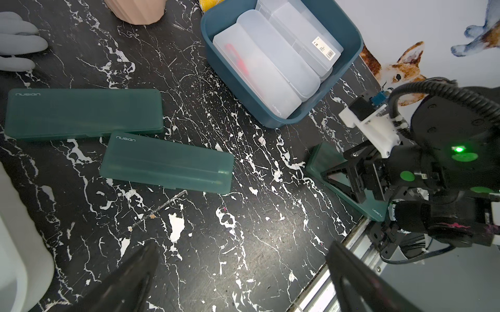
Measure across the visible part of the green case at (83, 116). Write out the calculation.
True size ≈ 7.2 cm
Edge pixels: (83, 89), (84, 137)
Apparent size = √((84 - 83)² + (137 - 89)²) = 48 px
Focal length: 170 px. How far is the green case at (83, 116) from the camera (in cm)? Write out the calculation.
Depth = focal length × true size / apparent size = 170 × 7.2 / 48 = 25.5 cm
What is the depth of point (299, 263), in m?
0.325
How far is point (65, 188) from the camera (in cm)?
25.5
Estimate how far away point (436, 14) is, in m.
0.417
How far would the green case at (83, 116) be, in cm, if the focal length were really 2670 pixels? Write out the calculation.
Depth = focal length × true size / apparent size = 2670 × 7.2 / 48 = 400.5 cm
